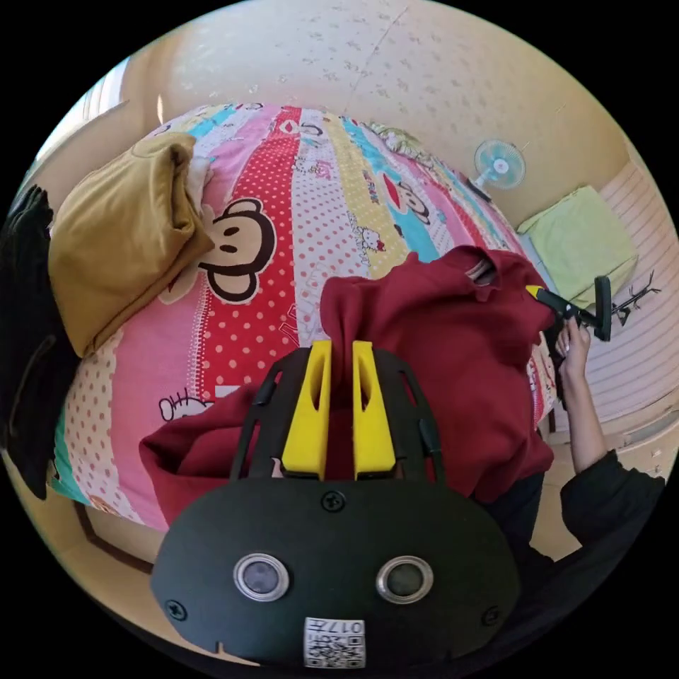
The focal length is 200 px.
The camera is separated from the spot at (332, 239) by 28.4 cm.
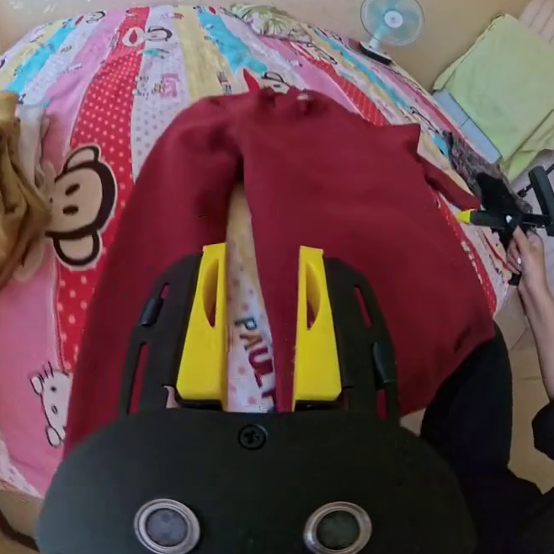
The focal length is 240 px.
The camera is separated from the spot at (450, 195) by 49.4 cm.
